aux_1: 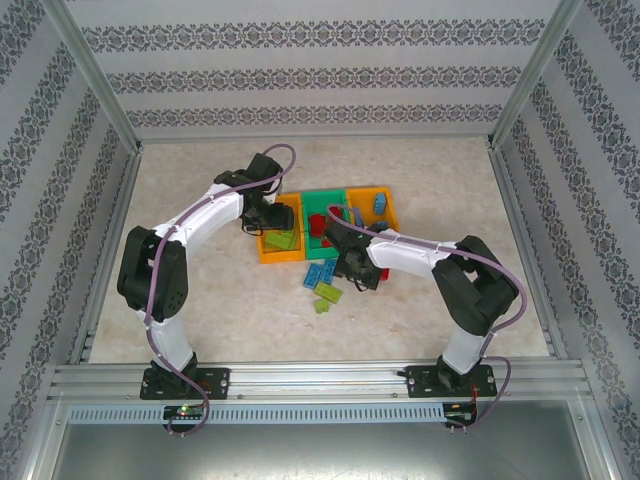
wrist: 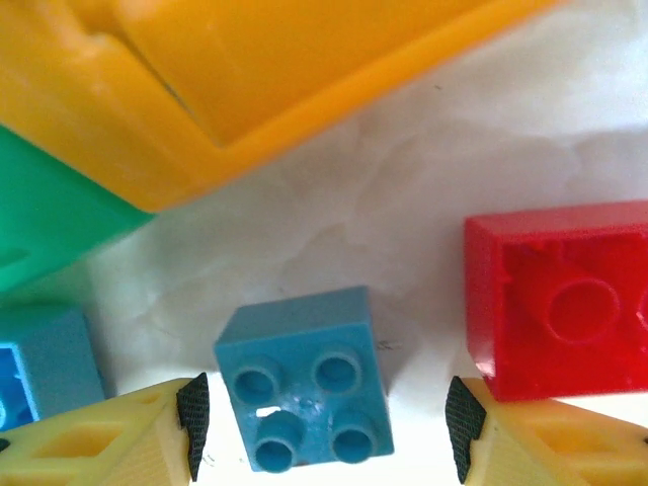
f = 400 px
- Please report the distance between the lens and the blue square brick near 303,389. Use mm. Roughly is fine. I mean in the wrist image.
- Approximately 81 millimetres
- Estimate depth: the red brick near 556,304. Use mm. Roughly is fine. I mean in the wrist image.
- Approximately 72 millimetres
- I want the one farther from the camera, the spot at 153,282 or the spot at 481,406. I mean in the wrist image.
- The spot at 153,282
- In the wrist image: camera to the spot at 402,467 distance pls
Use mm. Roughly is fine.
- Approximately 107 millimetres
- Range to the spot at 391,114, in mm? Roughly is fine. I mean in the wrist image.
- Approximately 84 millimetres
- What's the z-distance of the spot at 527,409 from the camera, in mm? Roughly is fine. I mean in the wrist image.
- Approximately 72 millimetres
